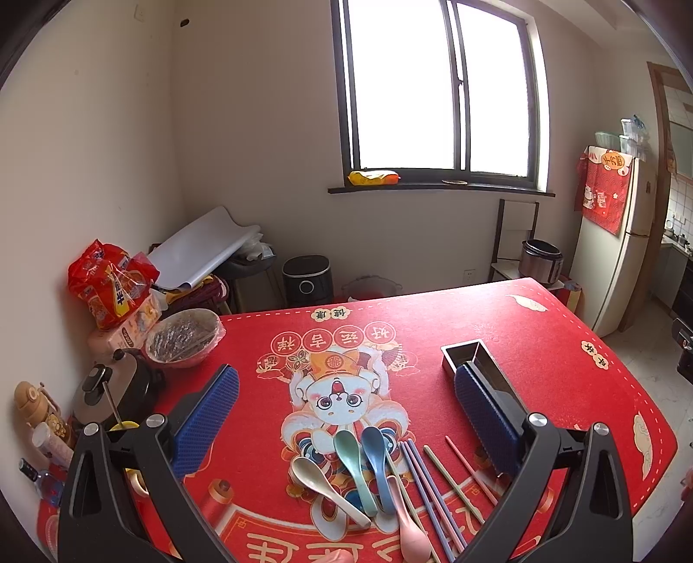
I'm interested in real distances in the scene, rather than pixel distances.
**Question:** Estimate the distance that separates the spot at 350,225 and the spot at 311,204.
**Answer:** 22.5 cm

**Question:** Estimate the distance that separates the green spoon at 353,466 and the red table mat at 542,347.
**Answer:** 50.4 cm

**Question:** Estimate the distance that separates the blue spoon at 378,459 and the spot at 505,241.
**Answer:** 163.6 cm

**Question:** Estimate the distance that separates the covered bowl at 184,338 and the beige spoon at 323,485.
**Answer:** 43.1 cm

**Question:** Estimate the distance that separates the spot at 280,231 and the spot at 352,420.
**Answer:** 109.8 cm

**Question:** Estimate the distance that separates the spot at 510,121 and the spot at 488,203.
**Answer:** 65.3 cm

